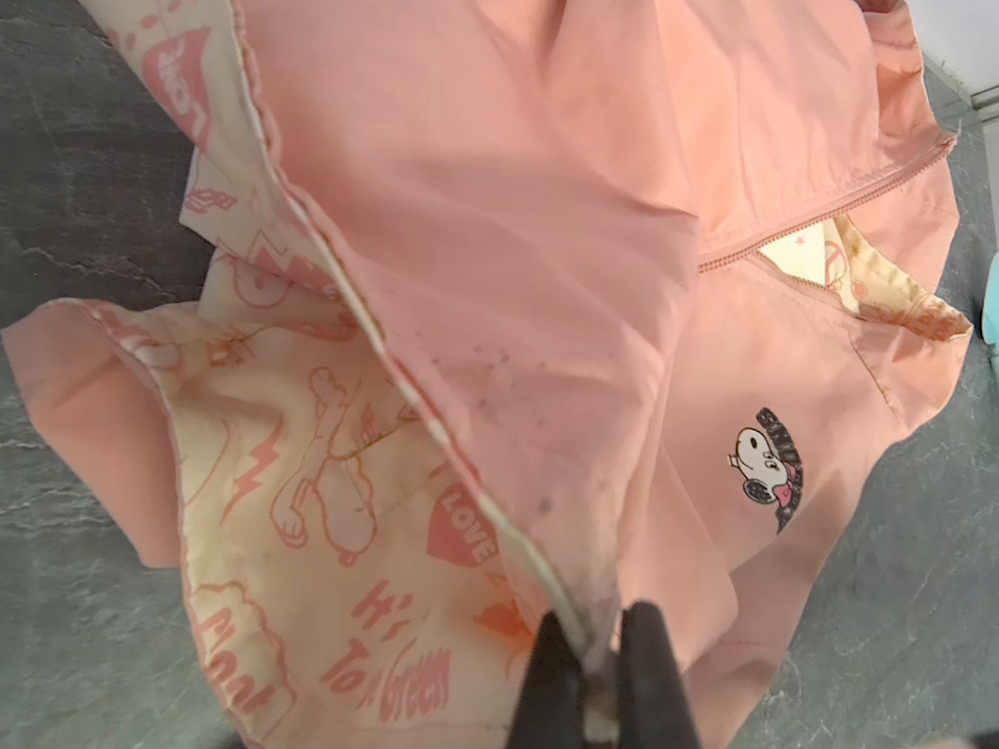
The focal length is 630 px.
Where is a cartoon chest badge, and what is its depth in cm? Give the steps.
Pixel: (767, 457)
Opposite edges: (740, 431), (800, 500)
Size in pixels = sqrt((800 - 740)^2 + (500 - 431)^2) = 91 px
Actual size: about 4.7 cm
Depth = focal length * actual size / size in pixels = 630 * 4.7 / 91 = 32.5 cm
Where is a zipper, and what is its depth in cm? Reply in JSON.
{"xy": [936, 151], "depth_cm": 40.4}
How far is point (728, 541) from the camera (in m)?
0.315
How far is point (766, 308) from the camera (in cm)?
37.7
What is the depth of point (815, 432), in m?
0.363
